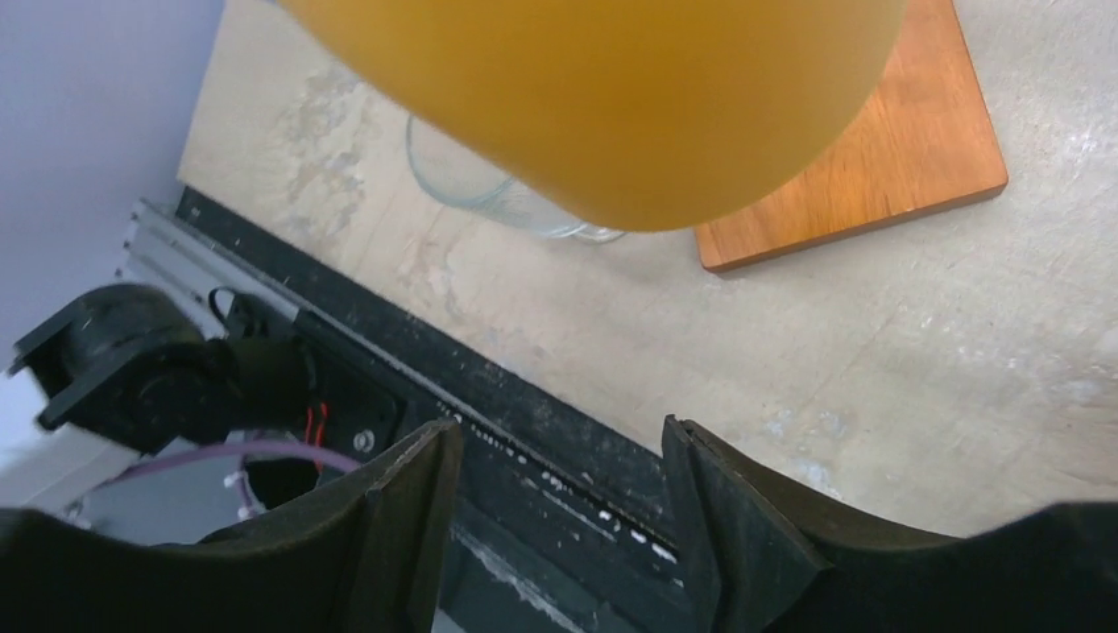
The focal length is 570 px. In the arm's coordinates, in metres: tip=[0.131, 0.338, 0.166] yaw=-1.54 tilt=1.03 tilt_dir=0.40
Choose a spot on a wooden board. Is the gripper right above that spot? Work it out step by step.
Wooden board: at (914, 164)
Spot straight below the gripper: (721, 409)
Error right in the image ≈ 0.086 m
Error up in the image ≈ 0.098 m
Image right, in the arm's axes = (cos(yaw), sin(yaw)) = (cos(-1.54), sin(-1.54)) = (0.031, -1.000)
Image up, in the arm's axes = (-sin(yaw), cos(yaw)) = (1.000, 0.031)
Move = error right × image right + error up × image up = 0.086 × (0.031, -1.000) + 0.098 × (1.000, 0.031) = (0.101, -0.083) m
Target = tip + move = (0.131, 0.338) + (0.101, -0.083) = (0.232, 0.255) m
Length of the move = √(0.101² + (-0.083)²) = 0.131 m
Lined up (within 0.02 m)? 0.131 ≥ 0.02, so no
